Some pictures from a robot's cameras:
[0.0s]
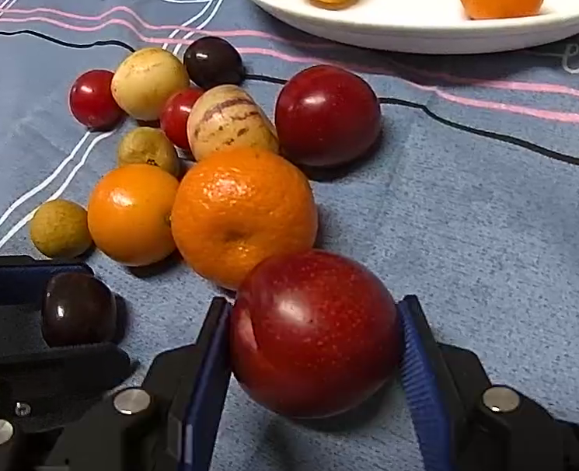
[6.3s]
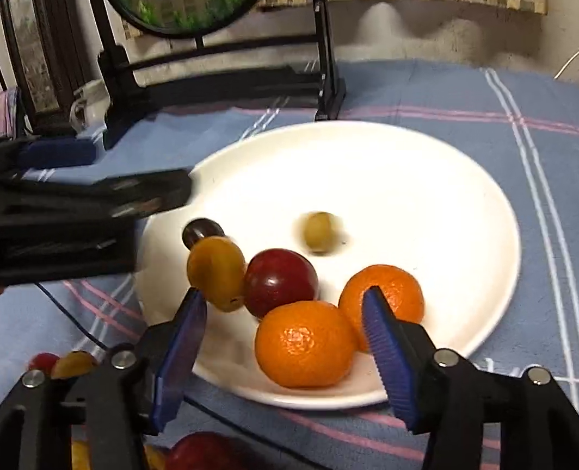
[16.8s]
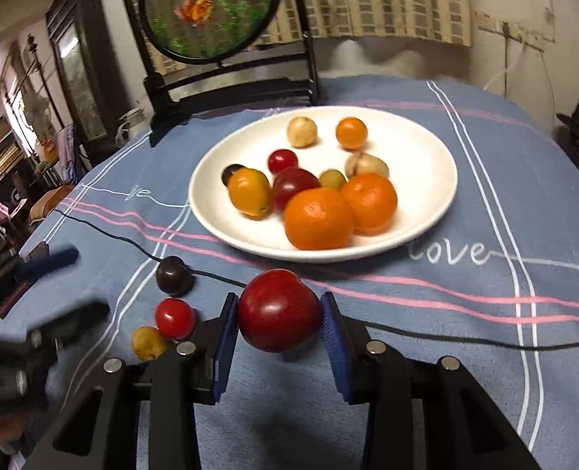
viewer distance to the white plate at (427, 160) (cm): 22.0
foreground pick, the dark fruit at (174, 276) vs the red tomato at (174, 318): red tomato
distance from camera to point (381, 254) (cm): 17.4
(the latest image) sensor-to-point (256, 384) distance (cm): 13.0
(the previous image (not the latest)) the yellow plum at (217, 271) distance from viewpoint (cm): 18.7
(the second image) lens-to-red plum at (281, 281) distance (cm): 16.9
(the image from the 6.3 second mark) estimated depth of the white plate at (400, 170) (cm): 26.5
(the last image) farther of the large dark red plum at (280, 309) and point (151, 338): point (151, 338)
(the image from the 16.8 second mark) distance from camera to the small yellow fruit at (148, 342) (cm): 13.6
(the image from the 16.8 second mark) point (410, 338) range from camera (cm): 12.8
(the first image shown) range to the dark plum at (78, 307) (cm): 14.9
